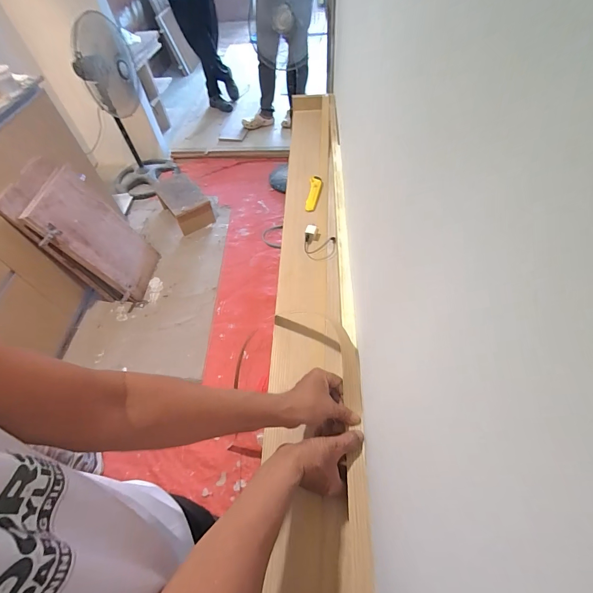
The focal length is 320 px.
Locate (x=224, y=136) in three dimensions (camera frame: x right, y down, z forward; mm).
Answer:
(-596, -1326, 2624)

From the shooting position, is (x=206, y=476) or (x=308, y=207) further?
(x=206, y=476)

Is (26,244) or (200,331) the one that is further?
(200,331)

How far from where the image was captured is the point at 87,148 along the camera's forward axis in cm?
213.1

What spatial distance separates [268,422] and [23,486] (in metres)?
0.276

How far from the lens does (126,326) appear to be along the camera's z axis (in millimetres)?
1677

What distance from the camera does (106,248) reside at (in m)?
1.607

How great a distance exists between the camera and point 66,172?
1484mm

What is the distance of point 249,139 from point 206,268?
50.77 inches

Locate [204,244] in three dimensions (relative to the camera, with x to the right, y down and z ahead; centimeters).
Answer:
(-57.6, -32.4, 197.0)

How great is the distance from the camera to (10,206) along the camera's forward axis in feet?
3.985

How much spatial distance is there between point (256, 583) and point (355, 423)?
0.249 m

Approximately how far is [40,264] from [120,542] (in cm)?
145.7

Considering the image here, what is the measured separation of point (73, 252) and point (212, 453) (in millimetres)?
1082

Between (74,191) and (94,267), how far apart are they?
14.56 inches

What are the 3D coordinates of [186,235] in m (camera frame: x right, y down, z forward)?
(-0.727, -0.401, 2.086)

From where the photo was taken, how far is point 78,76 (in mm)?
1812

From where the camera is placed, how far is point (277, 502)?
0.369 metres

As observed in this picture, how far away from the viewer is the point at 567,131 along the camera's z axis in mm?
1040

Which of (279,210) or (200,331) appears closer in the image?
(200,331)

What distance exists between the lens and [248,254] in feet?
6.515

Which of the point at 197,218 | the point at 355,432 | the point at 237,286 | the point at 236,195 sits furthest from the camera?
the point at 236,195

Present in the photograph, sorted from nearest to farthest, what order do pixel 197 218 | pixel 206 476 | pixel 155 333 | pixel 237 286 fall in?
1. pixel 206 476
2. pixel 155 333
3. pixel 237 286
4. pixel 197 218
